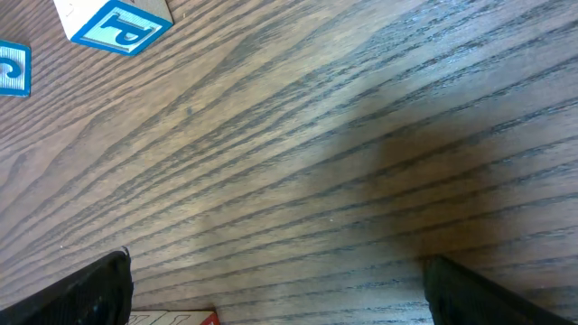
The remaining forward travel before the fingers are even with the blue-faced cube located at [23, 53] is 11 centimetres.
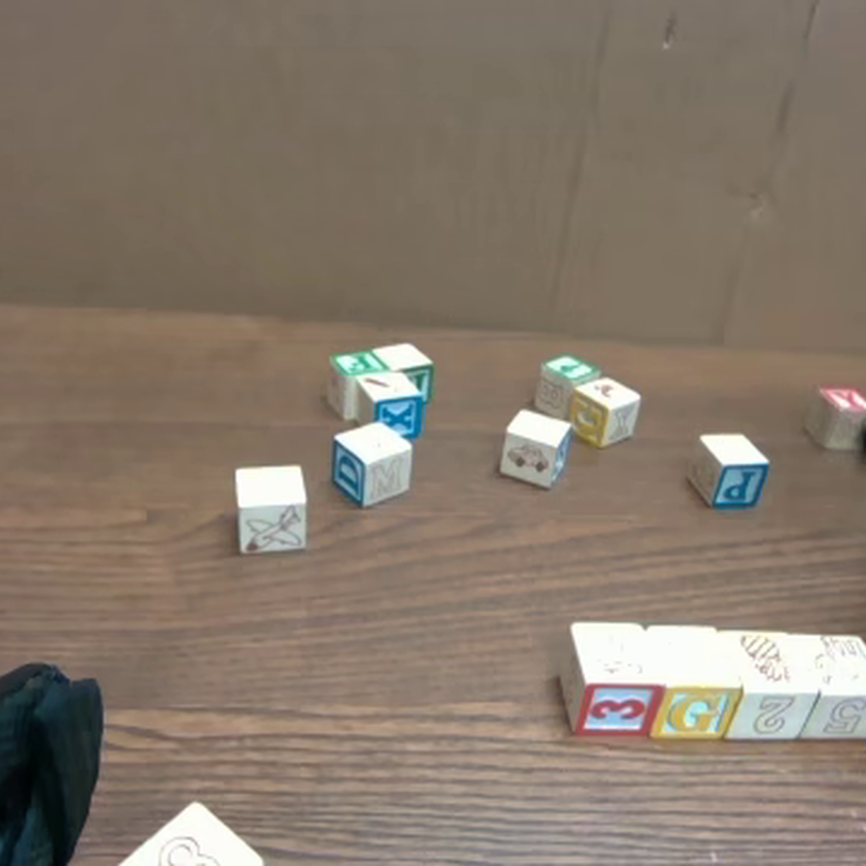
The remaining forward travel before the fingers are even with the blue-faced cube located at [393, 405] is 35 centimetres.
